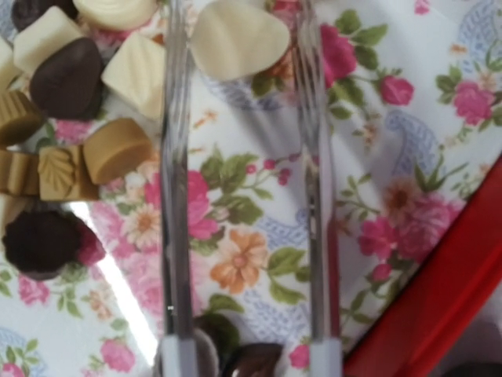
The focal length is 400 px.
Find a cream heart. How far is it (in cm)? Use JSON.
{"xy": [238, 41], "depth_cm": 13.7}
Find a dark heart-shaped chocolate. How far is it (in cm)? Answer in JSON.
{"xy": [65, 86], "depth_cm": 14.3}
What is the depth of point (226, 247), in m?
0.151
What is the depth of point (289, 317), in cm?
14.7
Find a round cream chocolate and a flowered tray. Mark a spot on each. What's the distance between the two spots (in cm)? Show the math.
Round cream chocolate: at (119, 145), depth ≈ 13.7 cm
Flowered tray: at (413, 67), depth ≈ 14.4 cm
Gap in the image plane ≈ 11.4 cm
Depth gap = 14.4 - 13.7 = 0.7 cm
Total distance = sqrt(gap in the image plane^2 + depth gap^2) = sqrt(11.4^2 + 0.7^2) = 11.4 cm
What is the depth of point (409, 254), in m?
0.133
